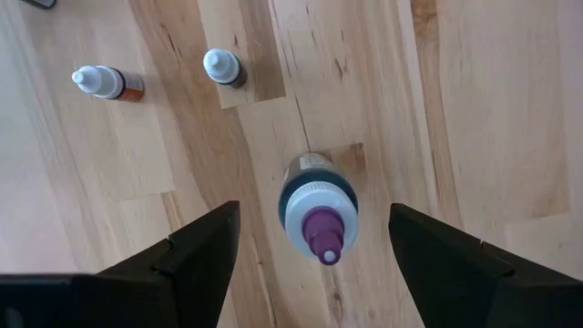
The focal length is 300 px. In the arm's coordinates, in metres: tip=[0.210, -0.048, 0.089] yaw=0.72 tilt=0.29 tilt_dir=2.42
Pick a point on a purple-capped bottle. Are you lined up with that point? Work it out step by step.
Purple-capped bottle: at (317, 211)
Going straight down, the gripper lands at: (321, 217)
Error right in the image ≈ -0.002 m
Error up in the image ≈ 0.004 m
Image right, in the arm's axes = (cos(yaw), sin(yaw)) = (cos(0.72), sin(0.72)) = (0.752, 0.659)
Image up, in the arm's axes = (-sin(yaw), cos(yaw)) = (-0.659, 0.752)
Move = error right · image right + error up · image up = -0.002 · (0.752, 0.659) + 0.004 · (-0.659, 0.752) = (-0.004, 0.002) m
New position = tip + move = (0.210, -0.048) + (-0.004, 0.002) = (0.206, -0.046) m
Distance to move = √((-0.004)² + 0.002²) = 0.004 m
Lined up (within 0.02 m)? 0.004 < 0.02, so yes
